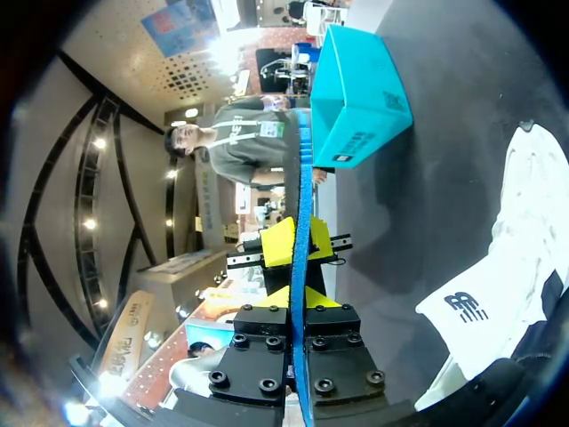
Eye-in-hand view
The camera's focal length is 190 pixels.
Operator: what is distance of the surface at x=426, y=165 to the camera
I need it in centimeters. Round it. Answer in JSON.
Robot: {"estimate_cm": 26}
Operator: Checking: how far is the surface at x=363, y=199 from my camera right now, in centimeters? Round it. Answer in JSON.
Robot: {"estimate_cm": 55}
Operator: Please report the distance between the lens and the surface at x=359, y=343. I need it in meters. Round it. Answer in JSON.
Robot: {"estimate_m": 0.06}
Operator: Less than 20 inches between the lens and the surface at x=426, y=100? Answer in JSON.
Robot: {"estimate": true}
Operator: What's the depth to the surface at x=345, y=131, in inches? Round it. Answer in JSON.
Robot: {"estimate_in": 14}
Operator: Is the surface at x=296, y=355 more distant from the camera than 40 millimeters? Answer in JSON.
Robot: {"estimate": true}
